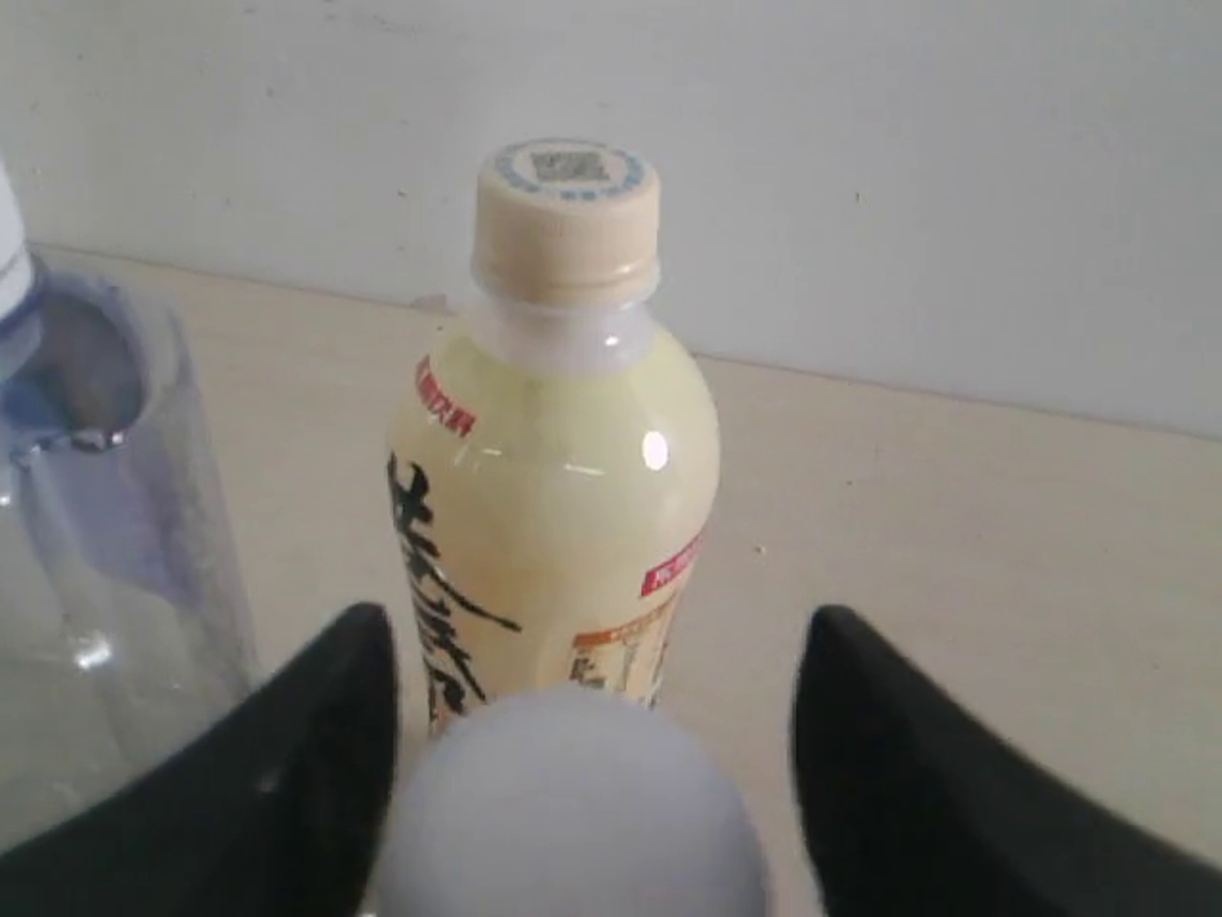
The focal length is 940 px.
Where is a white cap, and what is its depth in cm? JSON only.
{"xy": [566, 209], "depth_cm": 14.0}
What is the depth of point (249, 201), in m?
0.51
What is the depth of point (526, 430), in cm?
15.5
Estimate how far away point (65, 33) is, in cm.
46.6
